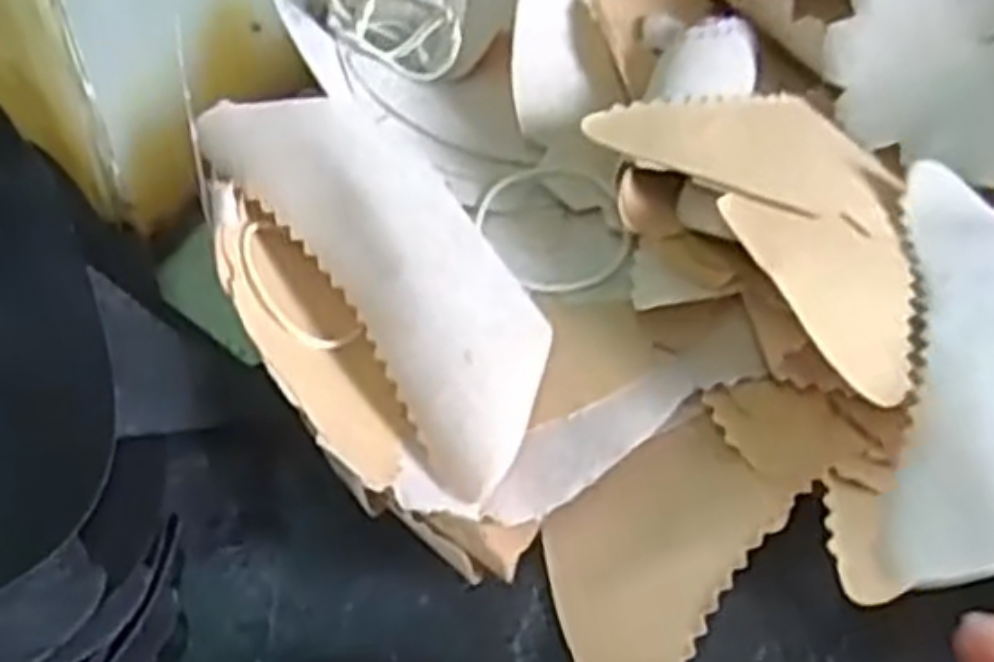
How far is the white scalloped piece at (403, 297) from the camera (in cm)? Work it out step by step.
Opposite edges: (214, 106), (493, 490)
Real span ≈ 14.4 cm
Span in pixels = √((493 - 214)² + (490 - 106)²) = 475 px
Focal length ≈ 1160 px
Depth = focal length · real span / span in pixels = 1160 · 14.4 / 475 = 35.2 cm
